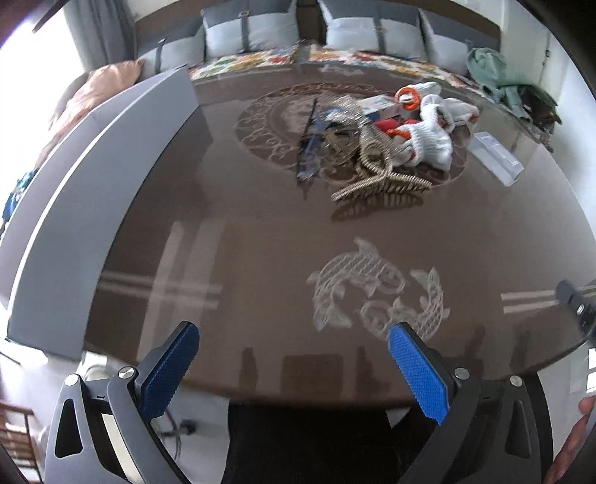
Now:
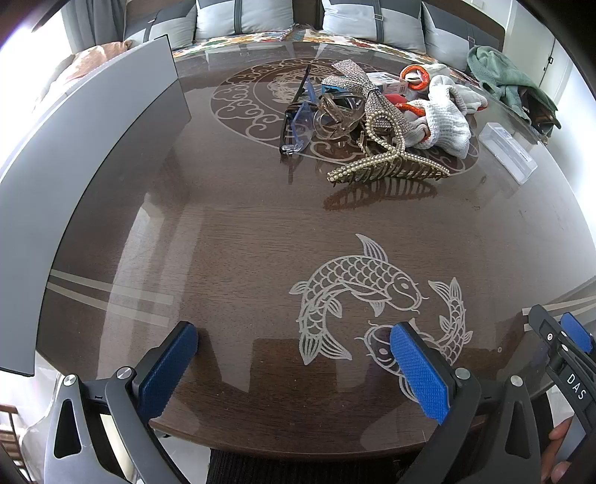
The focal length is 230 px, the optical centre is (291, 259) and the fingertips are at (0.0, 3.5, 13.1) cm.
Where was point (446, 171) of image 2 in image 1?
[428, 185]
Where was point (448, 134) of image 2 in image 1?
[432, 151]
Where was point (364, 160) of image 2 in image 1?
[360, 182]
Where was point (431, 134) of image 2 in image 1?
[416, 154]
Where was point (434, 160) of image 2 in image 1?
[419, 175]
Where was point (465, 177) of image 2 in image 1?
[450, 187]
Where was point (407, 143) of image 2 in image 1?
[397, 163]
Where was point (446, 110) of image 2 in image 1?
[430, 131]
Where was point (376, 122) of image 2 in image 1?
[368, 150]
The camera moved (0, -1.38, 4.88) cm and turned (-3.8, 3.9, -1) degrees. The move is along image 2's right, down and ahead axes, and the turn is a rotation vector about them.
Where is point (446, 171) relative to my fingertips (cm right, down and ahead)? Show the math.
Match in image 1: (428, 185)
Lens distortion: too large to triangulate
Estimated depth ≈ 14.2 cm
Right of the camera ≈ 12.2 cm
Down from the camera ≈ -6.9 cm
Offset = (right, down, depth) - fingertips = (12.2, -6.9, 14.2) - (0.0, 3.5, 13.1) = (12.2, -10.4, 1.1) cm
Between the fingers? no
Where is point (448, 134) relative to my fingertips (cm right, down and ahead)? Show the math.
Match in image 1: (432, 151)
Lens distortion: too large to triangulate
Estimated depth ≈ 15.3 cm
Right of the camera ≈ 14.6 cm
Down from the camera ≈ -11.6 cm
Offset = (right, down, depth) - fingertips = (14.6, -11.6, 15.3) - (0.0, 3.5, 13.1) = (14.6, -15.1, 2.2) cm
Between the fingers? no
